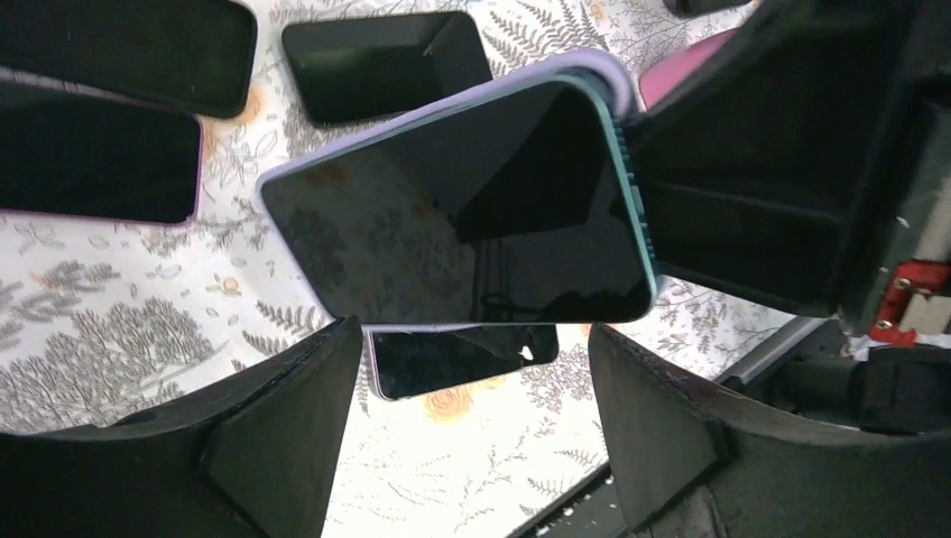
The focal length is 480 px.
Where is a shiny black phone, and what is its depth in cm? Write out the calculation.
Pixel: (100, 156)
Opposite edges: (92, 217), (102, 99)
Size in pixels = √((102 − 92)² + (217 − 99)²) = 118 px
Physical size ≈ 6.7 cm
Depth = focal length × physical size / size in pixels = 480 × 6.7 / 118 = 27.3 cm
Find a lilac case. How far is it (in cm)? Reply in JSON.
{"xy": [589, 58], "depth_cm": 11.6}
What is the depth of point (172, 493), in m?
0.060
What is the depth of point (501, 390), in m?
0.360
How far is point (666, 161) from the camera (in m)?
0.119
